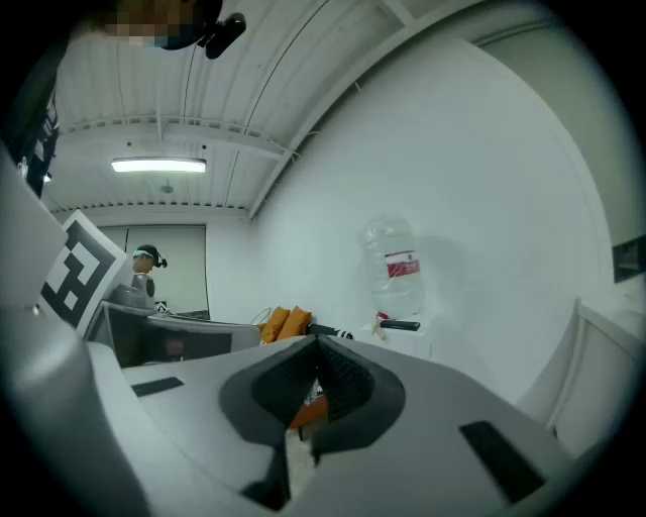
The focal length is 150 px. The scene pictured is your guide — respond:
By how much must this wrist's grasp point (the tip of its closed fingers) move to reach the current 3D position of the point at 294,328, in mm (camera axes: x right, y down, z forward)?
(-277, 645, 1306)

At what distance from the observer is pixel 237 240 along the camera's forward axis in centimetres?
280.0

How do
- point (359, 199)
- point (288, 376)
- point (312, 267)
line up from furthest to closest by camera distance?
1. point (312, 267)
2. point (359, 199)
3. point (288, 376)

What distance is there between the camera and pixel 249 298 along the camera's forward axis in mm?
2556

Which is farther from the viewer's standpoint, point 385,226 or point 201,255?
point 201,255

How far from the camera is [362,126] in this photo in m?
0.966

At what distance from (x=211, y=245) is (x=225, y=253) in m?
0.332

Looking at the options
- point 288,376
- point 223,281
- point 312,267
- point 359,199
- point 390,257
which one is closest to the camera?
point 288,376

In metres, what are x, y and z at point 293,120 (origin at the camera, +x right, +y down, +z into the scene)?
(-0.318, -1.469, 1.289)

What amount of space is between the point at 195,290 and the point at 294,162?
277.8 centimetres

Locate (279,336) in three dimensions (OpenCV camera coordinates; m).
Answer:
(-0.477, 0.857, 1.517)

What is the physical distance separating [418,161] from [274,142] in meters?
1.606

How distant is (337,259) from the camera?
1.233 meters

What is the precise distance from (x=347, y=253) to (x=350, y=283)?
22.4 cm

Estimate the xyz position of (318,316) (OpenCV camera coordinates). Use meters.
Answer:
(-0.044, 0.576, 1.440)

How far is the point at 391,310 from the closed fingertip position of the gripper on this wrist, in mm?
610

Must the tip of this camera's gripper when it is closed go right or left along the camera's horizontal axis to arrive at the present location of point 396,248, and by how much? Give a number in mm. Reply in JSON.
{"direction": "right", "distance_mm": 319}

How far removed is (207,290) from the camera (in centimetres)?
228.6

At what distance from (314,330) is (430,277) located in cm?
112.7

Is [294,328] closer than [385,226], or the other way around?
[385,226]

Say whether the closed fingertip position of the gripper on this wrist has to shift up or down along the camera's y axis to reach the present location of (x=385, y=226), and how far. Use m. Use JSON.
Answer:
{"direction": "up", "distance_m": 0.192}

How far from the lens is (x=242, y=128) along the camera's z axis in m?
1.236

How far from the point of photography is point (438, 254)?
2.200 ft

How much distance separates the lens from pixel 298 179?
167.1 cm

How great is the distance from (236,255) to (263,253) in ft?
2.231

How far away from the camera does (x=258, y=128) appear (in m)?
1.286
